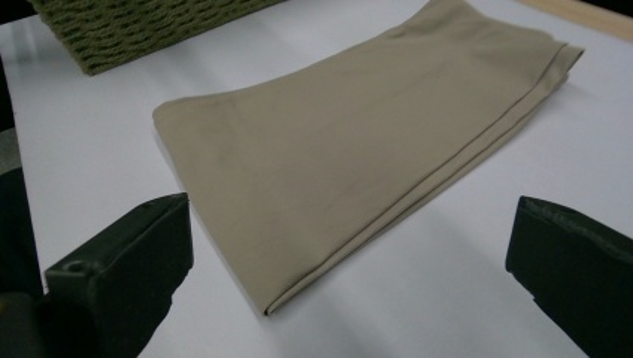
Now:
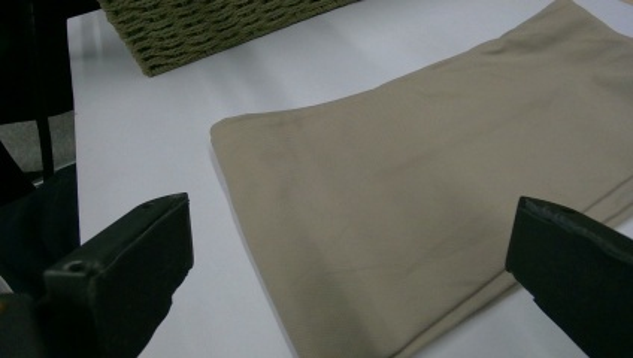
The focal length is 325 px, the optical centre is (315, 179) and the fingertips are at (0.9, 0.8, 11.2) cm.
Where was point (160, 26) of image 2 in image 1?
[97, 26]
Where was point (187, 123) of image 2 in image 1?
[130, 113]
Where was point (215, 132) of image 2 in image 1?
[157, 114]
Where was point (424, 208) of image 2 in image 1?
[341, 159]
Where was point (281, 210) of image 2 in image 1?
[219, 173]
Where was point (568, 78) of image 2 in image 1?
[452, 52]
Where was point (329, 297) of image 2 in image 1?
[262, 235]
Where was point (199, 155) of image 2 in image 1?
[143, 139]
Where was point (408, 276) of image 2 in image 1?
[327, 210]
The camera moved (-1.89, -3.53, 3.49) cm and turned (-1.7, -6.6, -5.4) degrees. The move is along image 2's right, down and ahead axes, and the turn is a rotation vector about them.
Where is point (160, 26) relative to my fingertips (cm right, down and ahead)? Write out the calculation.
Match in image 1: (97, 26)
Lens distortion: small
Corrected for the turn = (97, 26) rotated by (1.7, 6.6, 5.4) degrees = (159, 7)
Shift in y = 7 - 26 = -19 px
Pixels from centre = 7 - 179 = -172 px
Depth = (focal length × move down - pixels from centre × move ahead) / shift = (325 × (-3.53) - (-172) × 3.49) / (-19) = (-1147.25 - (-600.28)) / (-19) = -546.97 / (-19) = 28.8 cm
Right of the camera ≈ -13.9 cm
Down from the camera ≈ -13.8 cm
From the fingertips = (right, down, depth) - fingertips = (-13.9, -13.8, 28.8) - (0.9, 0.8, 11.2) = (-14.8, -14.6, 17.6) cm
Between the fingers? no
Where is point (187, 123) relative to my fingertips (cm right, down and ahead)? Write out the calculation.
Match in image 1: (130, 113)
Lens distortion: small
Corrected for the turn = (130, 113) rotated by (1.7, 6.6, 5.4) degrees = (183, 92)
Shift in y = 92 - 123 = -31 px
Pixels from centre = 92 - 179 = -87 px
Depth = (focal length × move down - pixels from centre × move ahead) / shift = (325 × (-3.53) - (-87) × 3.49) / (-31) = (-1147.25 - (-303.63)) / (-31) = -843.62 / (-31) = 27.2 cm
Right of the camera = (x - centre x) × depth / focal length = (187 - 315) × 27.2 / 325 = -10.7 cm
Down from the camera = (y - centre y) × depth / focal length = (123 - 179) × 27.2 / 325 = -4.7 cm
From the fingertips = (right, down, depth) - fingertips = (-10.7, -4.7, 27.2) - (0.9, 0.8, 11.2) = (-11.6, -5.5, 16.0) cm
Between the fingers? no
